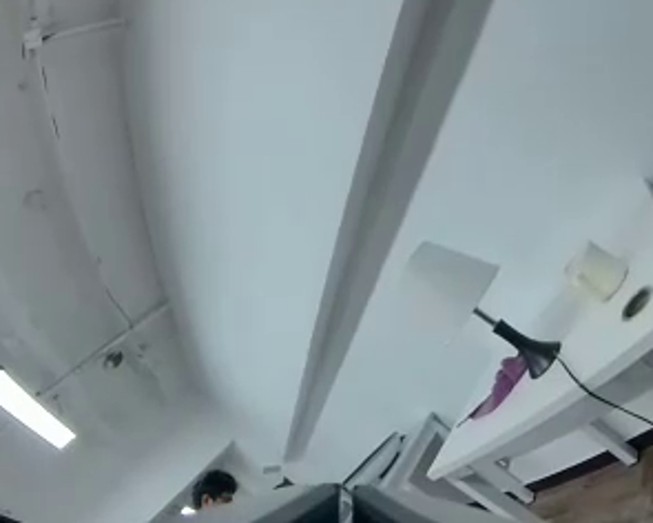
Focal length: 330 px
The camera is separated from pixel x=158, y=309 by 2.84 metres.
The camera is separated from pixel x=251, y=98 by 1.20 metres.
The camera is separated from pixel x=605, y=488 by 0.86 metres.
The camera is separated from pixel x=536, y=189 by 0.83 metres.
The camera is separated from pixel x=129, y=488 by 2.79 metres.
